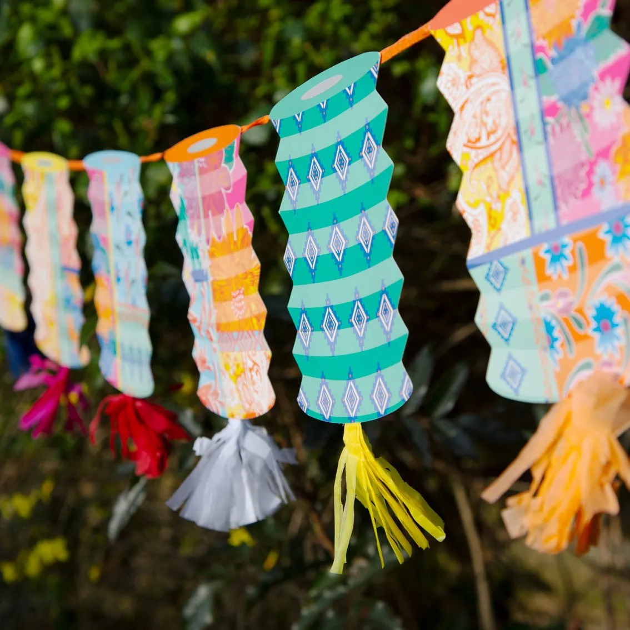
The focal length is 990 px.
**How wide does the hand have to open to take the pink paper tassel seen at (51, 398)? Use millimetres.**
71 mm

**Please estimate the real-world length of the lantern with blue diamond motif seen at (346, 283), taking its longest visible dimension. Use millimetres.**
309 mm

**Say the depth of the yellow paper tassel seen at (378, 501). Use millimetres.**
615 mm

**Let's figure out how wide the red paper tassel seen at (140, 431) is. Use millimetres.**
67 mm

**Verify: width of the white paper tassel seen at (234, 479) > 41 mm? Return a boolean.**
true

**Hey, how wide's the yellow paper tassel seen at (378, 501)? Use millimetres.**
53 mm

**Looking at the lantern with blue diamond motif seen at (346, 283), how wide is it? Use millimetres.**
67 mm

